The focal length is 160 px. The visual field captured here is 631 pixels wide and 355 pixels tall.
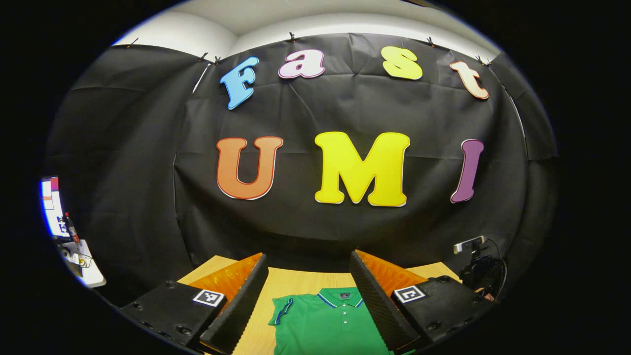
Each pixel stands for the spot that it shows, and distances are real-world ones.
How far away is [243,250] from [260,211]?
0.25 m

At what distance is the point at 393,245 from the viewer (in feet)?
1.66

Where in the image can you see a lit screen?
[49, 204]

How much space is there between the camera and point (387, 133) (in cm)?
47.1

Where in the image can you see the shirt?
(325, 320)

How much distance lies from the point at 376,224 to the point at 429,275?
36.3cm

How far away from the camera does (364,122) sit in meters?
0.48

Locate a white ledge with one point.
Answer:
(94, 275)

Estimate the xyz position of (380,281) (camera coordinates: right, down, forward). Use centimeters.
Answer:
(4.5, 7.9, 8.0)

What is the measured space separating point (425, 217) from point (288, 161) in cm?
57.0

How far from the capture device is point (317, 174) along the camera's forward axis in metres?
0.52

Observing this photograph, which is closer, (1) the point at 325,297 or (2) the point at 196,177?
(1) the point at 325,297

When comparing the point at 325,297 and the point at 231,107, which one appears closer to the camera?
the point at 325,297

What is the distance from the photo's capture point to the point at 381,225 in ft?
1.64

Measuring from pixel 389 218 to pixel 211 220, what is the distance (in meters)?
0.73

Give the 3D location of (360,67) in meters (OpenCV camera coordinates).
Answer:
(0.178, -0.506, 0.453)

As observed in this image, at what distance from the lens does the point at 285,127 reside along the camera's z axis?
532 millimetres

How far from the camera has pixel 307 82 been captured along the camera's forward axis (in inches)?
19.61

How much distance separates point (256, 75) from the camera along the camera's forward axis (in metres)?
0.52
